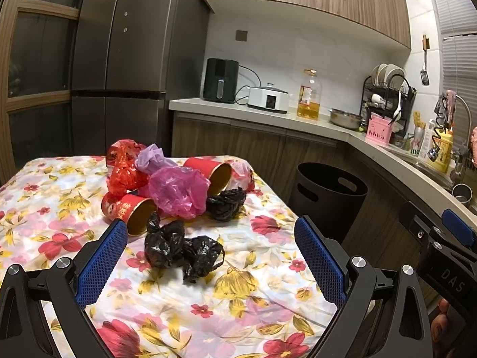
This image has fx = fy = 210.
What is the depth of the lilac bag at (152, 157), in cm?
35.5
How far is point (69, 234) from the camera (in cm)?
26.4
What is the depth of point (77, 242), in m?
0.245
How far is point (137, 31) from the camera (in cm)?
85.6
